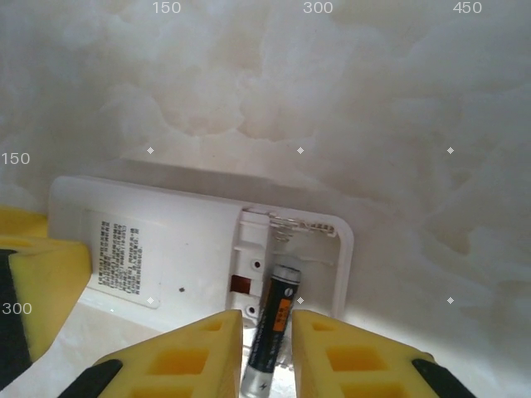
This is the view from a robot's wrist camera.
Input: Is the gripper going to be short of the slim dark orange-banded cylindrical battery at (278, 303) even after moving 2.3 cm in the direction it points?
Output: No.
